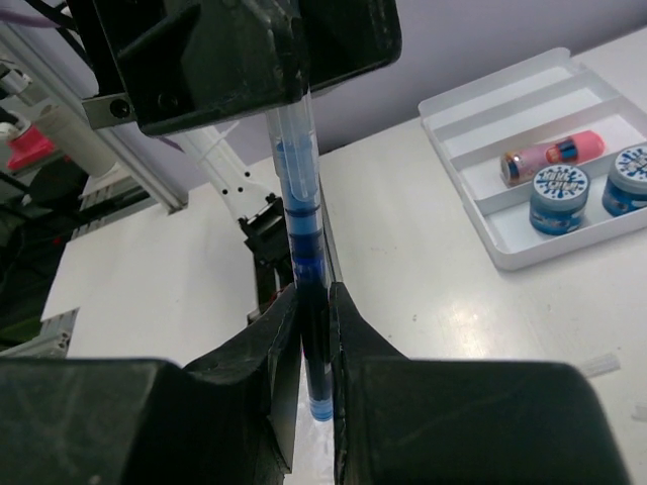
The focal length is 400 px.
* **shallower of the point at <308, 314> and the point at <519, 271>:** point at <308, 314>
* **the point at <610, 227> vs the point at <83, 296> closest:** point at <610, 227>
* **viewer distance to the point at <63, 175> (millimetres):** 1506
* **the point at <556, 154> distance from lens (millimetres):** 543
